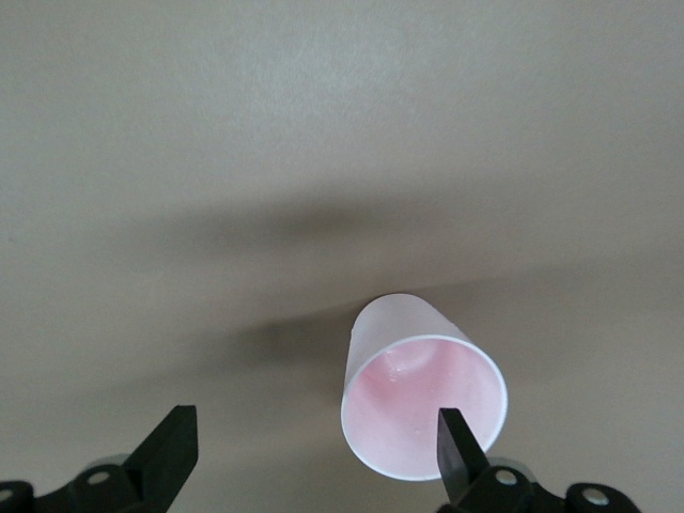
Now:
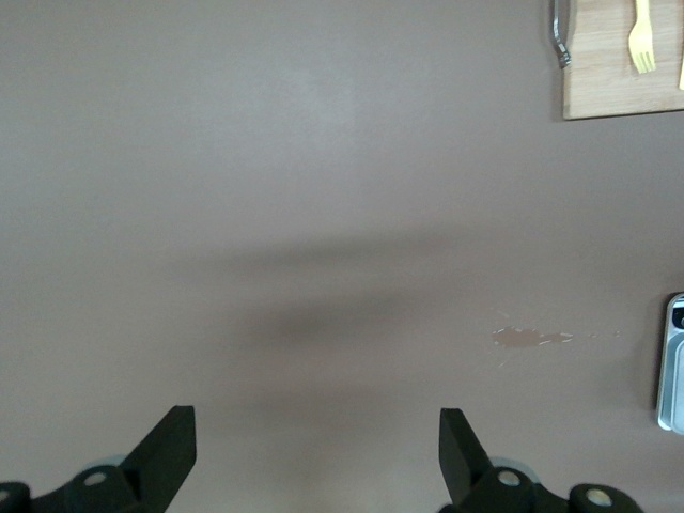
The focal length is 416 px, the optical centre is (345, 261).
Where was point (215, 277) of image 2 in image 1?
[263, 327]
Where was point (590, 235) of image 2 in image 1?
out of view
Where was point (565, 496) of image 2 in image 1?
on the gripper
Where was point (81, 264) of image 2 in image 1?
out of view
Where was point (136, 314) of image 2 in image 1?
[114, 409]
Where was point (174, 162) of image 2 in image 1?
[158, 92]
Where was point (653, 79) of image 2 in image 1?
out of view
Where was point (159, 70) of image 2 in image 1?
out of view
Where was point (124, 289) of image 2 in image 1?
[85, 364]
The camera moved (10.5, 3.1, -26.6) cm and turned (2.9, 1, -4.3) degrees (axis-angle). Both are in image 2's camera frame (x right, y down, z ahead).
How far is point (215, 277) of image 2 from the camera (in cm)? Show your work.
Same point in image 1: (263, 327)
Lens distortion: small
Without the rotation = (263, 327) rotated by (-2.9, -1, 4.3) degrees = (249, 342)
Parallax in y = 342 − 277 = 65 px
Pixels from centre = 342 − 261 = 81 px
Depth = (focal length × move down − pixels from centre × move ahead) ÷ parallax = (416 × 3.1 − 81 × (-26.6)) ÷ 65 = (1289.6 − (-2154.6)) ÷ 65 = 3444.2 ÷ 65 = 53.0 cm
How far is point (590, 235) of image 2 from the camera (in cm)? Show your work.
Same point in image 1: out of view, so can't triangulate
Depth by eye ≈ 53.7 cm
